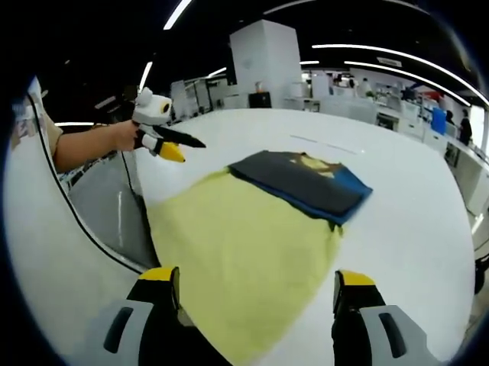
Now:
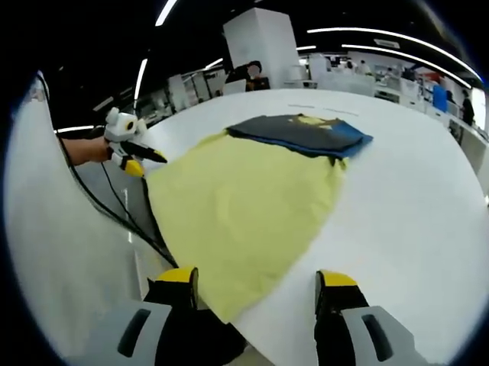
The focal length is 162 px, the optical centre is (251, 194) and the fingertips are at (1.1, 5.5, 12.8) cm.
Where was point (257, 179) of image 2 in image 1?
[260, 241]
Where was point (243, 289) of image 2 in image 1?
[243, 348]
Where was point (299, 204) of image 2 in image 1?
[296, 275]
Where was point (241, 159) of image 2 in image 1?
[245, 212]
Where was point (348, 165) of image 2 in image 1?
[346, 229]
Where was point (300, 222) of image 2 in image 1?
[296, 294]
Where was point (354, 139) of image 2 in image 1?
[355, 195]
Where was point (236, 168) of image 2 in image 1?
[240, 223]
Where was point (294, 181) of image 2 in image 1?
[294, 246]
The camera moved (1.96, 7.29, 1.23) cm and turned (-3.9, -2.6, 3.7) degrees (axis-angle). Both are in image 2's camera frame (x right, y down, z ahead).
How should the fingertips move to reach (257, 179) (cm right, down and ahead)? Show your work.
Same point in image 1: (260, 241)
Lens distortion: small
Corrected for the turn = (260, 241) rotated by (3.9, 2.6, -3.7) degrees = (270, 229)
Parallax in y = 229 − 179 = 50 px
Pixels from centre = 229 − 194 = 35 px
Depth = (focal length × move down − pixels from centre × move ahead) ÷ parallax = (162 × 7.29 − 35 × 1.23) ÷ 50 = (1180.98 − 43.05) ÷ 50 = 1137.93 ÷ 50 = 22.8 cm
Right of the camera = (x − centre x) × depth ÷ focal length = (257 − 251) × 22.8 ÷ 162 = 0.8 cm
Down from the camera = (y − centre y) × depth ÷ focal length = (179 − 194) × 22.8 ÷ 162 = -2.1 cm
From the fingertips = (right, down, depth) − fingertips = (0.8, -2.1, 22.8) − (1.1, 5.5, 12.8) = (-0.3, -7.6, 10.0) cm
Would the fingertips close on that exact spot? no
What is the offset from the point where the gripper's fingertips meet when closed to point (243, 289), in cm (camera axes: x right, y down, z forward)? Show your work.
Same point in image 1: (243, 348)
Lens distortion: too large to triangulate
Depth ≈ 11.5 cm
Right of the camera ≈ -0.7 cm
Down from the camera ≈ 7.7 cm
From the fingertips = (right, down, depth) − fingertips = (-0.7, 7.7, 11.5) − (1.1, 5.5, 12.8) = (-1.8, 2.2, -1.3) cm
Would the fingertips close on that exact spot? no
